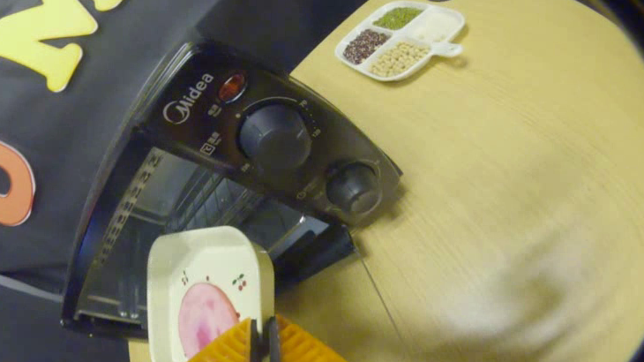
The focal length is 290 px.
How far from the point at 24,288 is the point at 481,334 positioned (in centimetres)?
117.0

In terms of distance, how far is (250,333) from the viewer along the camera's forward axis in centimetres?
11.3

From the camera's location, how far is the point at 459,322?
158 millimetres

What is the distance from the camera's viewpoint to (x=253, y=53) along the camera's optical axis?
47.7 cm

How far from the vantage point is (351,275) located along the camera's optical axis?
9.10 inches

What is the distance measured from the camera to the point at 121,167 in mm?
123

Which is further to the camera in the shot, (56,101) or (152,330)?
(56,101)

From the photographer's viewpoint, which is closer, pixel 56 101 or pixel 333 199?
pixel 333 199

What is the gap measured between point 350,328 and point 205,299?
0.398 ft

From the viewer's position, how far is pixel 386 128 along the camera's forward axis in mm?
273

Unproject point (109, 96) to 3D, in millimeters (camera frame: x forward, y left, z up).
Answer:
(400, 379, 196)

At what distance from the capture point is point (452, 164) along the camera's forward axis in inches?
8.49

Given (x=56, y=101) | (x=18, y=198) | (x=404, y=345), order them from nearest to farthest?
1. (x=404, y=345)
2. (x=56, y=101)
3. (x=18, y=198)

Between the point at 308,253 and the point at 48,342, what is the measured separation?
84.2 cm

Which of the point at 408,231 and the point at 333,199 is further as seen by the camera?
the point at 408,231

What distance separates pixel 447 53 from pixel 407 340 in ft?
0.93

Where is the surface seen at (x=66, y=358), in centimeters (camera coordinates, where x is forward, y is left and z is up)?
(39.9, 71.0, -58.3)

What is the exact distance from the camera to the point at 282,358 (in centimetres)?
9.1

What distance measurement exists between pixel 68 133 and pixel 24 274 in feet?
2.25

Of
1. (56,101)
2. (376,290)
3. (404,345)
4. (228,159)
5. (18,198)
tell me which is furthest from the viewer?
(18,198)

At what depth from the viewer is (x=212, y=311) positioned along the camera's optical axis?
6.35 inches

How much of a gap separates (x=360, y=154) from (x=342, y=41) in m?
0.28

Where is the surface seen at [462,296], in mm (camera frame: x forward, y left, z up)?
(167, -104, -85)
